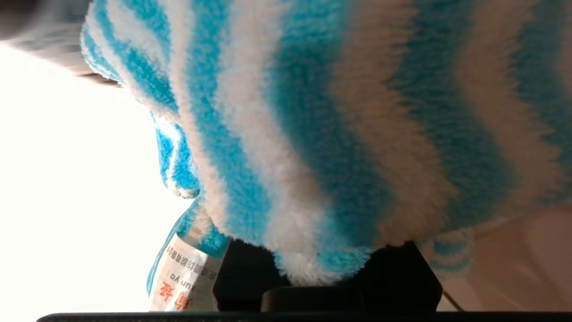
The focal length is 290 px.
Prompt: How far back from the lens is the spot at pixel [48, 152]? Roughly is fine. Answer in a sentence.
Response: It's roughly 10 inches from the lens.

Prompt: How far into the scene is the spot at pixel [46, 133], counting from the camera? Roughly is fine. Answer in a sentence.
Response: It's 10 inches away.

